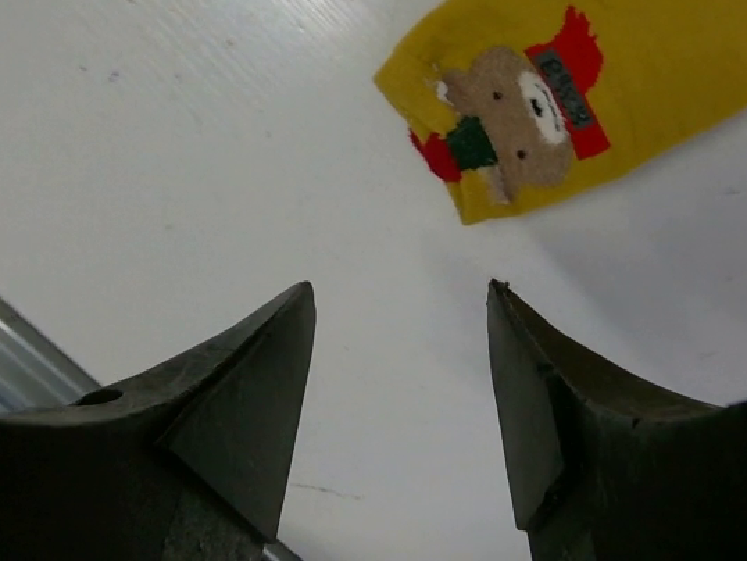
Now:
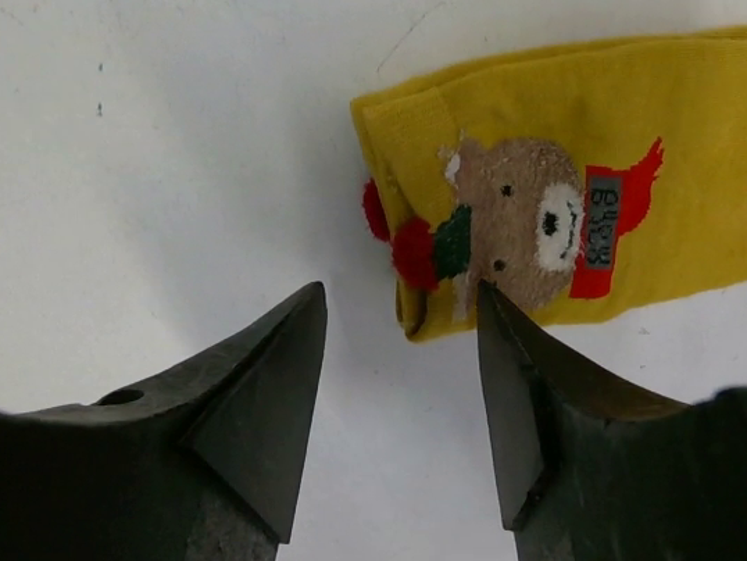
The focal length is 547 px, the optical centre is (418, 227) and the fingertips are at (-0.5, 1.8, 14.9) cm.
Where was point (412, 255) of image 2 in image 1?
[439, 159]
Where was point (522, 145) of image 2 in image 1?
[484, 57]
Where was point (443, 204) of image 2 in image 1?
[444, 118]
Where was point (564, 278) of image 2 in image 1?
[567, 145]
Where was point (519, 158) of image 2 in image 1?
[490, 68]
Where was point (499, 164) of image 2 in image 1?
[479, 78]
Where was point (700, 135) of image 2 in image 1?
out of view
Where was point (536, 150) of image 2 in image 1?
[494, 57]
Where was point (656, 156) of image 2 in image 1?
[577, 20]
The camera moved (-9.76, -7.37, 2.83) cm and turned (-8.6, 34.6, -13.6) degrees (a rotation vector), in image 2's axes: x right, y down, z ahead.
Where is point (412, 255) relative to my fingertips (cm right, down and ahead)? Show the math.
Same point in image 1: (439, 159)
Lens distortion: small
With the camera's turn undone = (439, 159) rotated by (8.6, -34.6, 13.6) degrees = (101, 15)
Shift in x = 101 - 412 = -311 px
Pixels from centre = 101 - 418 = -317 px
Depth = (focal length * move right - pixels from centre * move ahead) / shift = (547 * (-9.76) - (-317) * 2.83) / (-311) = (-5338.72 - (-897.11)) / (-311) = -4441.61 / (-311) = 14.3 cm
Right of the camera = (x - centre x) * depth / focal length = (412 - 418) * 14.3 / 547 = -0.2 cm
Down from the camera = (y - centre y) * depth / focal length = (255 - 227) * 14.3 / 547 = 0.7 cm
Offset = (right, down, depth) - fingertips = (-0.2, 0.7, 14.3) - (-0.5, 1.8, 14.9) = (0.3, -1.1, -0.6) cm
Between the fingers? maybe
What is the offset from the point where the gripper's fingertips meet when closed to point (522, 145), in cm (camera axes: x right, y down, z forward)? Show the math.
Same point in image 1: (484, 57)
Lens distortion: small
With the camera's turn undone = (484, 57) rotated by (8.6, -34.6, 13.6) degrees = (186, -82)
Shift in x = 186 - 522 = -336 px
Pixels from centre = 186 - 418 = -232 px
Depth = (focal length * move right - pixels from centre * move ahead) / shift = (547 * (-9.76) - (-232) * 2.83) / (-336) = (-5338.72 - (-656.56)) / (-336) = -4682.16 / (-336) = 13.9 cm
Right of the camera = (x - centre x) * depth / focal length = (522 - 418) * 13.9 / 547 = 2.6 cm
Down from the camera = (y - centre y) * depth / focal length = (145 - 227) * 13.9 / 547 = -2.1 cm
Offset = (right, down, depth) - fingertips = (2.6, -2.1, 13.9) - (-0.5, 1.8, 14.9) = (3.1, -3.9, -1.0) cm
Between the fingers? no
